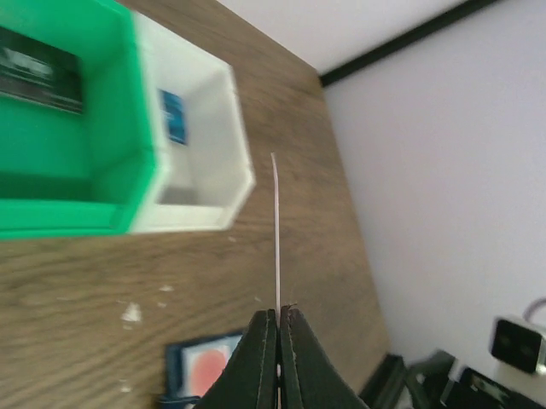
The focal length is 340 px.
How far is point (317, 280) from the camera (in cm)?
57.4
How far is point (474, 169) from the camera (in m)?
0.719
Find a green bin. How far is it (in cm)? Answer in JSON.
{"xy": [77, 172], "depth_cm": 28.0}
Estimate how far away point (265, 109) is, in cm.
58.4
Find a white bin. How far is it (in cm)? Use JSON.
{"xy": [203, 183], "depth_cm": 37.9}
